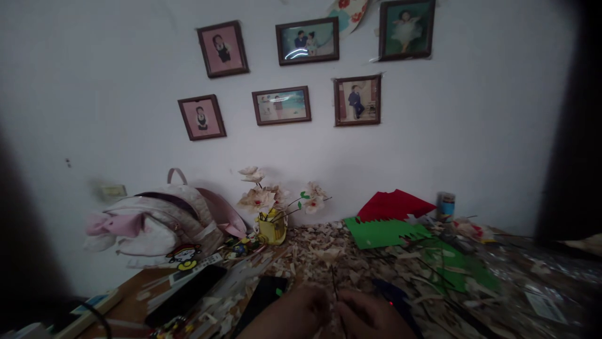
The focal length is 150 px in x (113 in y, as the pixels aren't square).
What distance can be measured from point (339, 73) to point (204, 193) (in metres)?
0.781

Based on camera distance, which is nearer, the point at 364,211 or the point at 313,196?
the point at 313,196

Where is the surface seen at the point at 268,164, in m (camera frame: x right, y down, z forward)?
(-0.131, -0.016, 0.590)

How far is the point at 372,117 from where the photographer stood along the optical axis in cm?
51.0

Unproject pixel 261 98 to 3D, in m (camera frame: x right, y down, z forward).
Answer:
(-0.142, -0.334, 0.531)

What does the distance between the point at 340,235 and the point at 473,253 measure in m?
0.377

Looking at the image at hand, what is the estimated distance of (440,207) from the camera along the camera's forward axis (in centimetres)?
54.7

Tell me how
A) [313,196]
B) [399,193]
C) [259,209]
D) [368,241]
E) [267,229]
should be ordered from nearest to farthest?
1. [259,209]
2. [313,196]
3. [368,241]
4. [267,229]
5. [399,193]

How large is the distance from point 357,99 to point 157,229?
2.488ft

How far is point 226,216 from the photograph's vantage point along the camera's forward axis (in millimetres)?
628

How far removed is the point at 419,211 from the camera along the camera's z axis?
585 millimetres

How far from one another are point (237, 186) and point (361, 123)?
0.583 m

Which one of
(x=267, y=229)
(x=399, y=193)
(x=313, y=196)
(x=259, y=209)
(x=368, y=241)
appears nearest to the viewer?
(x=259, y=209)

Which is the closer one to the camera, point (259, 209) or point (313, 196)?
point (259, 209)

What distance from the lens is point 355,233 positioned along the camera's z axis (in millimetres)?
504

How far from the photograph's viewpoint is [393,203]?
0.580 m

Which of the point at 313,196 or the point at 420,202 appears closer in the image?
the point at 313,196

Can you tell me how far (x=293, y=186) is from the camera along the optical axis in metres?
0.611

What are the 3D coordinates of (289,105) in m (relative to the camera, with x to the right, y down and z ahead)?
(-0.039, -0.298, 0.525)

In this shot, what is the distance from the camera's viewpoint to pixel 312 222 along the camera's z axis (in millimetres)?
633

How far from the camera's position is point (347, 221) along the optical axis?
0.572 m

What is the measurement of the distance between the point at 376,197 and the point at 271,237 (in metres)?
0.439

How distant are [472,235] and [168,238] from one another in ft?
2.546
